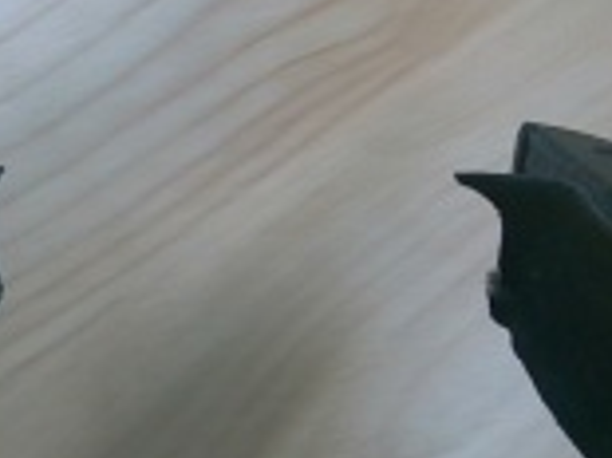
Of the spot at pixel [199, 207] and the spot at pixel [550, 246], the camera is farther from the spot at pixel [199, 207].
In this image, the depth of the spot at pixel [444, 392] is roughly 139 millimetres.
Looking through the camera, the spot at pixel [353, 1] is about 151 millimetres away.
